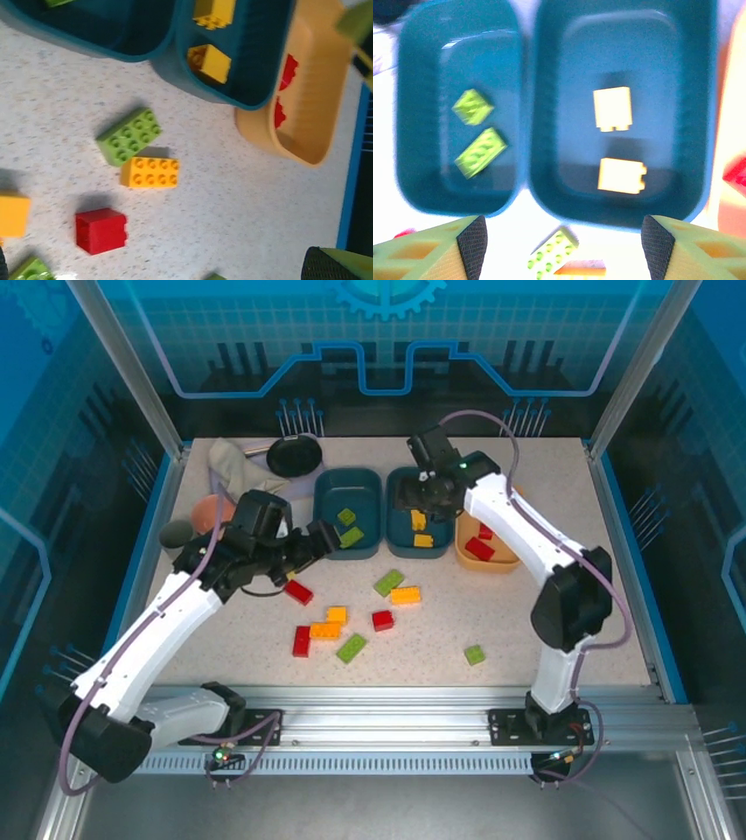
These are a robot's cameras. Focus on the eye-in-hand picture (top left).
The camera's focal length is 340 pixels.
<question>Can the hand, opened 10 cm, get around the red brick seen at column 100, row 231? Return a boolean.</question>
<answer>true</answer>
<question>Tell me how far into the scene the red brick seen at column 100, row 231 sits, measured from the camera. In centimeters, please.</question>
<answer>30.7</answer>
